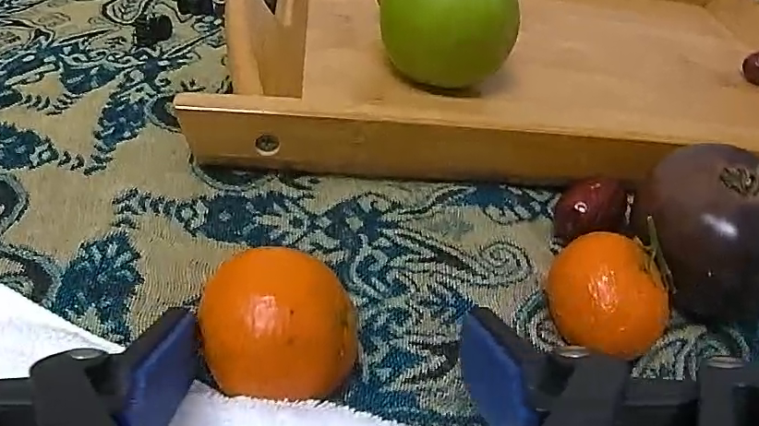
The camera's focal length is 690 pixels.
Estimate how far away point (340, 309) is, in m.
0.160
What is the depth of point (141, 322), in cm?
18.8
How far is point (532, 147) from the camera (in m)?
0.241
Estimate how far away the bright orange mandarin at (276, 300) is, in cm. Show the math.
True size ≈ 3.7 cm
Opposite edges: (274, 246), (280, 400)
Size in the image = √((280 − 274)² + (400 − 246)²) = 154 px
Distance = focal length × true size ÷ size in the image = 690 × 3.7 ÷ 154 = 16.6 cm
